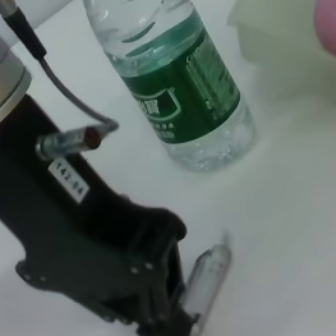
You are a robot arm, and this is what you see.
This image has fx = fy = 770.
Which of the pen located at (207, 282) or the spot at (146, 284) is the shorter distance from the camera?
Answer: spot at (146, 284)
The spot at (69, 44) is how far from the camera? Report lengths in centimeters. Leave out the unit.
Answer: 80.2
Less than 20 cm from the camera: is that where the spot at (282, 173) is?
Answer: no
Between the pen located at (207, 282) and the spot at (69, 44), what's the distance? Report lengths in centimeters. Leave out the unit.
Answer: 45.2
